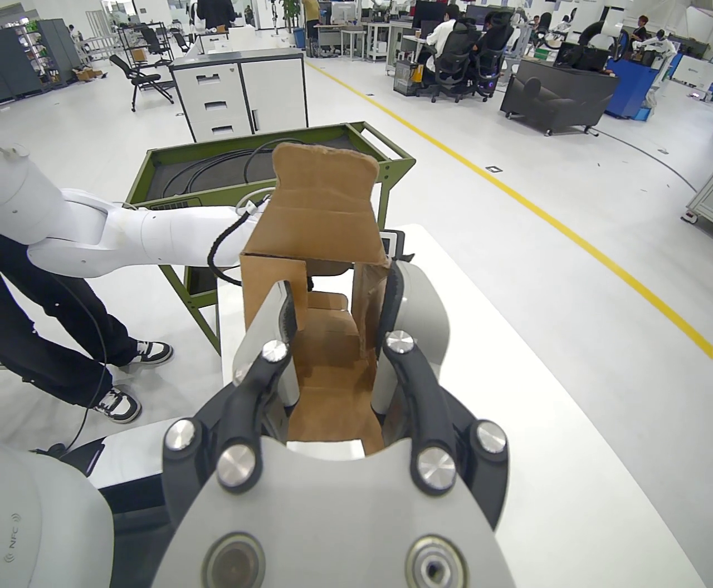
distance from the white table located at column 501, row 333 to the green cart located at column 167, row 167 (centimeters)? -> 104.1cm.
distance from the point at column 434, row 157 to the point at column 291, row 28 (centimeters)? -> 494.7cm.
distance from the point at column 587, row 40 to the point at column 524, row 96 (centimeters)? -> 75.3cm.
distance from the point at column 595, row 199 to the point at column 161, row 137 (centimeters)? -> 425.5cm.
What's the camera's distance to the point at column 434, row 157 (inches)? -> 98.8in.
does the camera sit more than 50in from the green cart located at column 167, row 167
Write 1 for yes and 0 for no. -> 0
